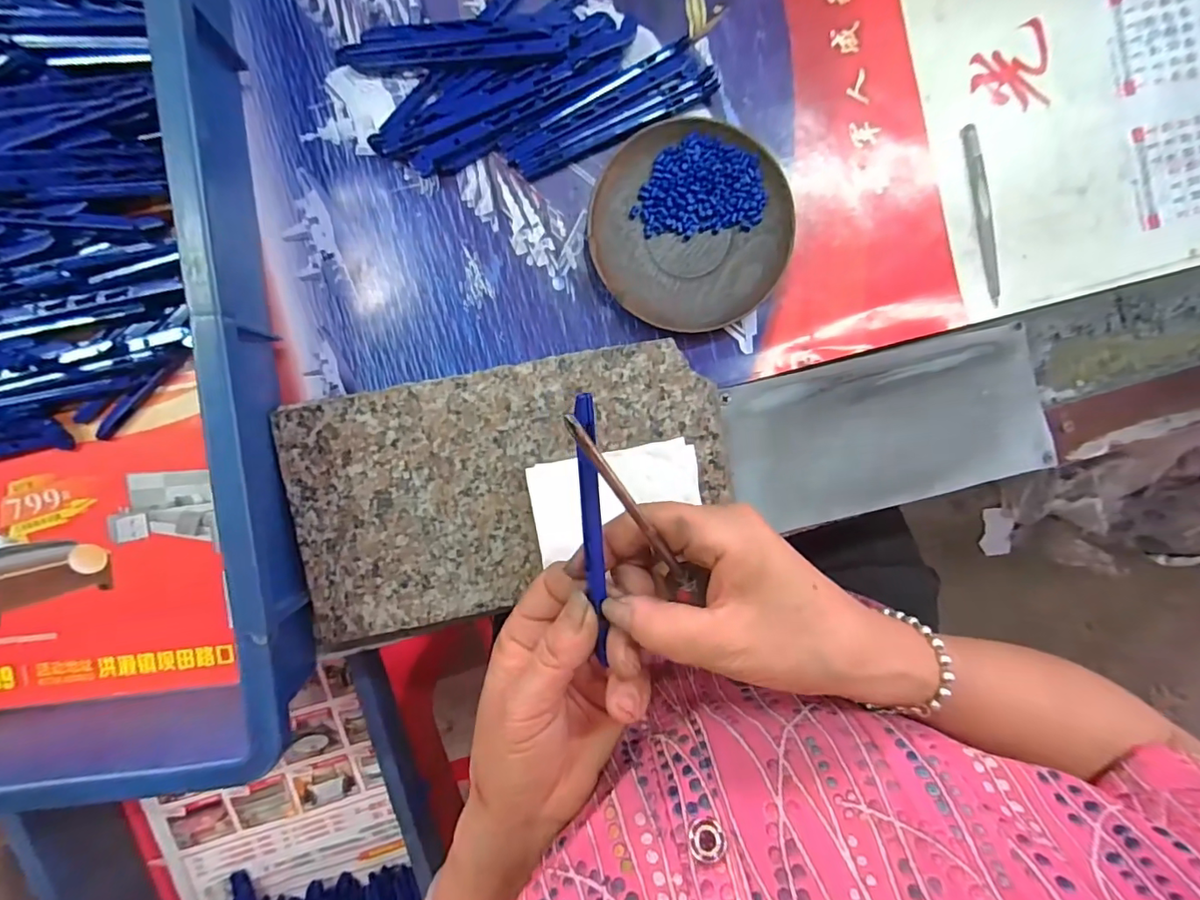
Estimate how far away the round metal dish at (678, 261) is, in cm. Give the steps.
Opposite edges: (695, 116), (695, 333)
Physical span across the view ≈ 12.6 cm
Span in pixels = 333 − 116 = 217 px
Focal length ≈ 520 px
Distance = focal length × physical span ÷ span in pixels = 520 × 12.6 ÷ 217 = 30.2 cm
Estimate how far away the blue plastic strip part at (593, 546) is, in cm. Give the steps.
Opposite edges: (582, 393), (602, 666)
Physical span across the view ≈ 11.2 cm
Span in pixels = √((602 − 582)² + (666 − 393)²) = 274 px
Distance = focal length × physical span ÷ span in pixels = 520 × 11.2 ÷ 274 = 21.3 cm
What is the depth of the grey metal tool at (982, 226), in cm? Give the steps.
Opposite edges: (968, 123), (997, 307)
Physical span across the view ≈ 11.3 cm
Span in pixels = √((997 − 968)² + (307 − 123)²) = 186 px
Distance = focal length × physical span ÷ span in pixels = 520 × 11.3 ÷ 186 = 31.6 cm
